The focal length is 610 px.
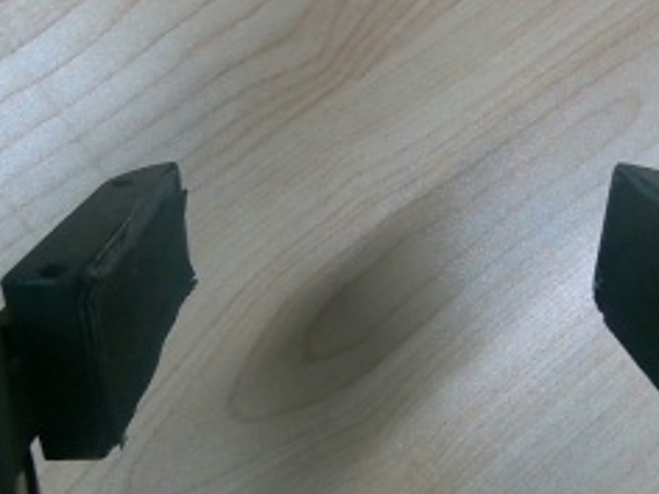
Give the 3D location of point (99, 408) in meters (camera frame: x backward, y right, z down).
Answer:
(-0.077, -0.028, 0.020)

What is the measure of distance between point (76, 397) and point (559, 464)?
113 millimetres

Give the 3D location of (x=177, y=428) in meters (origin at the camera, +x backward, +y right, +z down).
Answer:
(-0.141, -0.034, 0.041)

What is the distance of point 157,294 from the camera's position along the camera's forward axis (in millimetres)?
95

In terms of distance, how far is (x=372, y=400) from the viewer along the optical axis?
0.468ft

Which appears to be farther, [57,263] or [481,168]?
[481,168]

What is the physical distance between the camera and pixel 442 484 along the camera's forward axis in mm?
142

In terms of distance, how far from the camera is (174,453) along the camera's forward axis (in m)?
0.141

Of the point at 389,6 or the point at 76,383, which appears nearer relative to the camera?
the point at 76,383

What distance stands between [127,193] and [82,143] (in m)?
0.059

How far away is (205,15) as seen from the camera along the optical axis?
14.7 centimetres

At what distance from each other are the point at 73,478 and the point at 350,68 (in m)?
0.115

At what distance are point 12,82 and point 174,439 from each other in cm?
9.2

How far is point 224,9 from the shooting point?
0.147 metres

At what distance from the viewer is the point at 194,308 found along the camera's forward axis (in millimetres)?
143

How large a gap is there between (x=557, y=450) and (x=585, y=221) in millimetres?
55

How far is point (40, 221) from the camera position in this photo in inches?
5.63

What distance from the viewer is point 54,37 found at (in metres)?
0.146

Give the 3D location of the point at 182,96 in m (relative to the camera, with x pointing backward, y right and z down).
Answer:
(-0.146, -0.035, -0.036)

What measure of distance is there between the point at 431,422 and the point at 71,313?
9.5 centimetres
